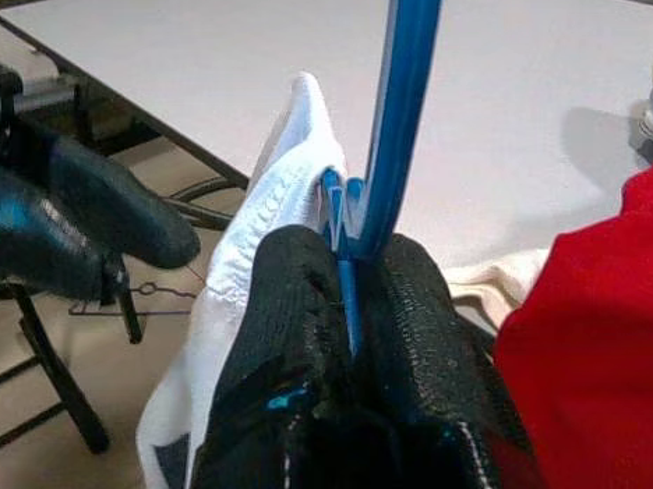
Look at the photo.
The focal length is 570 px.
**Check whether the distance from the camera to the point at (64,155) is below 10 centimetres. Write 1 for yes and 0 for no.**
0

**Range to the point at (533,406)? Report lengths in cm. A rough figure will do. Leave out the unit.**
27

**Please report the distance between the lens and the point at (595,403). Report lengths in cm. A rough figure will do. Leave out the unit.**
24

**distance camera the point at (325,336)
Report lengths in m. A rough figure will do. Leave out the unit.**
0.06

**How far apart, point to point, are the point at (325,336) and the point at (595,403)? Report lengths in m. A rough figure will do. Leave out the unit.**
0.22

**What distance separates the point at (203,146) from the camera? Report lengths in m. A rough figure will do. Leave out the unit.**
0.44

